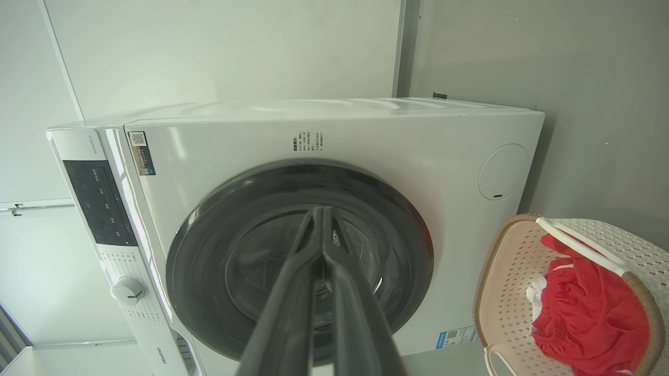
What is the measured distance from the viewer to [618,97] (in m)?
0.355

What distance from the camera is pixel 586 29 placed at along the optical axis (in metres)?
0.385

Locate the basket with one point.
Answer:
(515, 267)

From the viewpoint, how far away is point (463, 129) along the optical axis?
438 millimetres

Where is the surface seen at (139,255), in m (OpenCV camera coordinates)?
(-0.363, 0.087, 0.471)

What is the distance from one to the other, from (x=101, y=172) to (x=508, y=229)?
2.174 ft

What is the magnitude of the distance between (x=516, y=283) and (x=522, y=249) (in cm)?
8.6

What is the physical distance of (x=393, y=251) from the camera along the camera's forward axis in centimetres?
49.0

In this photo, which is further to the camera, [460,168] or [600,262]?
[460,168]

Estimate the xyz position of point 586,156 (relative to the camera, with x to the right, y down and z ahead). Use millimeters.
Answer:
(413, -86, 411)

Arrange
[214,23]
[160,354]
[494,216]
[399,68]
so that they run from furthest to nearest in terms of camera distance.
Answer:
[399,68]
[214,23]
[160,354]
[494,216]

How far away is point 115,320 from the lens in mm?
1558

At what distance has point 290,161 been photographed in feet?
1.305

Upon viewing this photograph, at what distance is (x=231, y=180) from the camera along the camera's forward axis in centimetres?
40.2

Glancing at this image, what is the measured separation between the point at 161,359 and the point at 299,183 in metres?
0.558

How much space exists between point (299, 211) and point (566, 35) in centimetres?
54.6

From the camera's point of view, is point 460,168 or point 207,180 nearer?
point 207,180

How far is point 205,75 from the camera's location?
3.032ft
